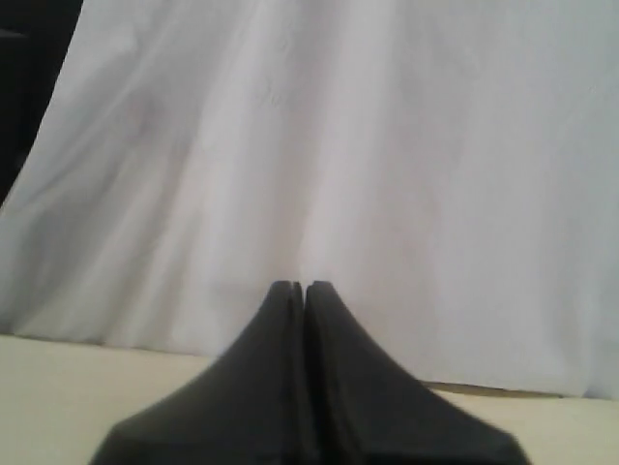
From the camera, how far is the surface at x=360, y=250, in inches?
27.2 inches

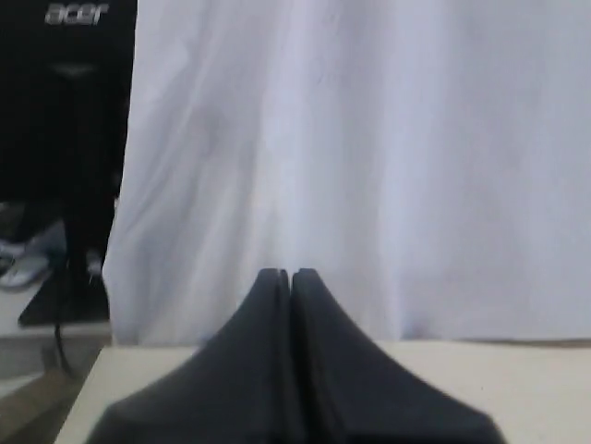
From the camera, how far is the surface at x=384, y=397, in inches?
2.4 inches

